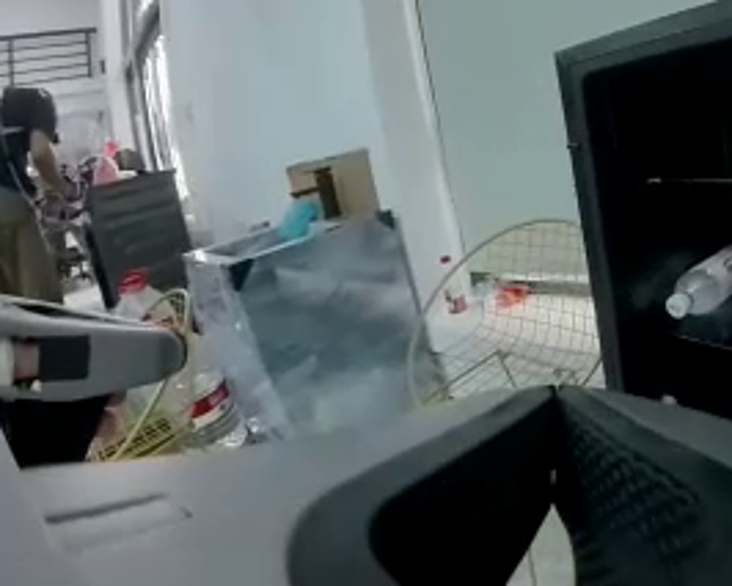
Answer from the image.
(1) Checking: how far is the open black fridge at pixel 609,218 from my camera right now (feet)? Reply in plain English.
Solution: The depth is 1.3 feet.
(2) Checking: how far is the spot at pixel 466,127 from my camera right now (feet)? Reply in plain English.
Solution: The depth is 4.1 feet.
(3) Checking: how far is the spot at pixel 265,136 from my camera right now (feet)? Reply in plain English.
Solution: The depth is 6.3 feet.
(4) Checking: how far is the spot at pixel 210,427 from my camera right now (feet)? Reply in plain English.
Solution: The depth is 5.3 feet.
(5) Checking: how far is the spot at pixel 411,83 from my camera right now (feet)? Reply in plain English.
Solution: The depth is 4.3 feet.
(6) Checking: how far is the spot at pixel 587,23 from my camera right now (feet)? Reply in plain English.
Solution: The depth is 2.6 feet.
